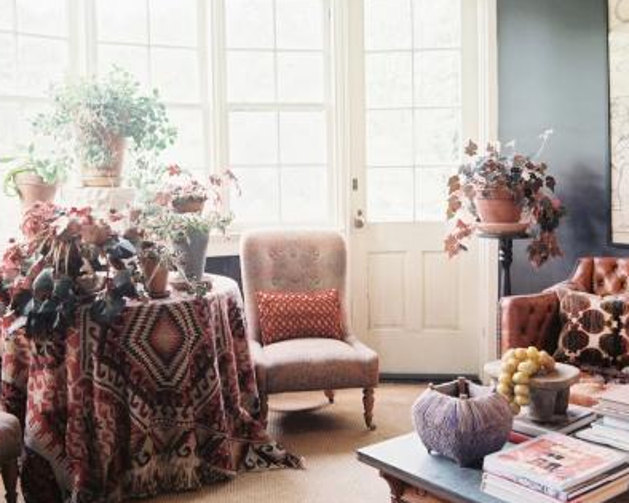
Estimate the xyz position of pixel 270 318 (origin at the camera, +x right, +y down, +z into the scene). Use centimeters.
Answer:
(-24, 37, 391)

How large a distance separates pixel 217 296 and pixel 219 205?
1.31 meters

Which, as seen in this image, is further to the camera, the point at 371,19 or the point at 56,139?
the point at 371,19

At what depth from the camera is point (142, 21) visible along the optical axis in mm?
4333

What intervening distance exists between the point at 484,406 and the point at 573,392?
1.08 meters

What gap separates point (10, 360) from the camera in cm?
296

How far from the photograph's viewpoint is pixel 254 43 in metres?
4.59

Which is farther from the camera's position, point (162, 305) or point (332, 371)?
point (332, 371)

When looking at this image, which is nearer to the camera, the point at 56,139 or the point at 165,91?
the point at 56,139

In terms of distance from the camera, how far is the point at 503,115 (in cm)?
458

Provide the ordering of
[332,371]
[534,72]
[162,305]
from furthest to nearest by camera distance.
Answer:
[534,72]
[332,371]
[162,305]

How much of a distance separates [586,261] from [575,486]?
2.12 metres

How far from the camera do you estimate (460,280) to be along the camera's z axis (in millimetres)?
4699

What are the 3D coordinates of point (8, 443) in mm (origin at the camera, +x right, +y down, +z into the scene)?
(-1173, 734, 2700)

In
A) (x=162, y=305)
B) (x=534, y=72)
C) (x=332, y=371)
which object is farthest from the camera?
(x=534, y=72)

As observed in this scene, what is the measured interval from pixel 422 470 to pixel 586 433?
579 mm

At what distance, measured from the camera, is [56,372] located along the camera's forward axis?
9.43ft

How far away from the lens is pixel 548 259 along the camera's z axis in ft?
13.6

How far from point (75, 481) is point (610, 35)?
3.53 m

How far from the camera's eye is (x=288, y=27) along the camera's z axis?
4.63 meters

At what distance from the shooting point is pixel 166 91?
442 centimetres

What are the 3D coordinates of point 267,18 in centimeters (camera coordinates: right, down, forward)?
(-31, -153, 460)

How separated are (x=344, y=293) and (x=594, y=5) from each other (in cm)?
216
